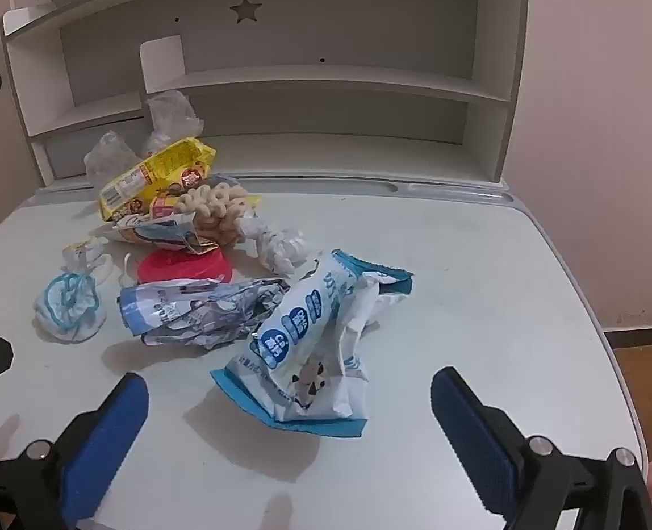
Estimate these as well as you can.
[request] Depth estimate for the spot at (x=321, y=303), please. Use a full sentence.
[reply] Looking through the camera, the spot at (x=321, y=303) is about 21.2 cm away.
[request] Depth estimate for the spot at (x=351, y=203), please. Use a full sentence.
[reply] Looking through the camera, the spot at (x=351, y=203) is about 39.5 cm away.
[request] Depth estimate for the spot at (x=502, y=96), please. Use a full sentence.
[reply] Looking through the camera, the spot at (x=502, y=96) is about 39.6 cm away.
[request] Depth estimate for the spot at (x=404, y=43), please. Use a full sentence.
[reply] Looking through the camera, the spot at (x=404, y=43) is about 46.5 cm away.
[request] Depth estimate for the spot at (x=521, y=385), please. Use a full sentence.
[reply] Looking through the camera, the spot at (x=521, y=385) is about 21.6 cm away.
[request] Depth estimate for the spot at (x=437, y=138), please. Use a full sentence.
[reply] Looking through the camera, the spot at (x=437, y=138) is about 56.6 cm away.
